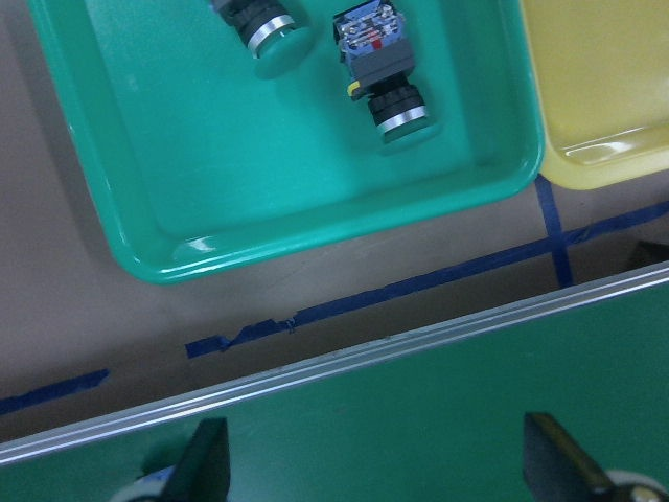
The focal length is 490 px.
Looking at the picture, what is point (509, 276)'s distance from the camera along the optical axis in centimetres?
31.7

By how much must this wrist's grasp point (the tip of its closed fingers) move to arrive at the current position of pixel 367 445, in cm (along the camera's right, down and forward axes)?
(0.4, 4.4, 9.6)

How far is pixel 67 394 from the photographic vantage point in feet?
1.022

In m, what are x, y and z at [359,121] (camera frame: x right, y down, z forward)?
(0.013, -0.077, 0.291)

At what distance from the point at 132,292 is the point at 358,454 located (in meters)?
0.168

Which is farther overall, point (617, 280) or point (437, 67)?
point (437, 67)

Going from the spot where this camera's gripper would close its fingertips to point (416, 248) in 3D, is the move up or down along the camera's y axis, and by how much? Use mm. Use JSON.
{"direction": "up", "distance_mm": 59}

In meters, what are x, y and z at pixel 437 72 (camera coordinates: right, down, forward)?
(0.060, -0.106, 0.288)

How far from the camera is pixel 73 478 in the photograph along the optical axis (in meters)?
0.249

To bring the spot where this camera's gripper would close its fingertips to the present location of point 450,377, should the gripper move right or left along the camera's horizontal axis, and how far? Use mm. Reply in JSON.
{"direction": "right", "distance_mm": 47}

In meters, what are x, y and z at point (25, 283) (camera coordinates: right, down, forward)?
(-0.192, 0.020, 0.299)

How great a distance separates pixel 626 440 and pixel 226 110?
0.956ft

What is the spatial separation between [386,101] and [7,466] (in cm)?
27.1

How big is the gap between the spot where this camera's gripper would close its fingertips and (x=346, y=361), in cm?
9.6

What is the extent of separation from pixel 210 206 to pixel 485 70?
181 millimetres

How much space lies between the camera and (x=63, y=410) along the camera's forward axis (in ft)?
1.027

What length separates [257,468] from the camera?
0.254 m

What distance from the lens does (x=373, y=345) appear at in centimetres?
26.7

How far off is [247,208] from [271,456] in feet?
0.463

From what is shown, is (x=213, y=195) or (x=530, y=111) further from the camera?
(x=213, y=195)

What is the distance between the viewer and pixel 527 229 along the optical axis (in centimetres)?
31.2

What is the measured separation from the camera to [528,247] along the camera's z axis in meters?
0.314

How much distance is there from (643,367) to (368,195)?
17.7 cm

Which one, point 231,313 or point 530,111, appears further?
point 231,313

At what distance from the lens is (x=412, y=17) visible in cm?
28.3
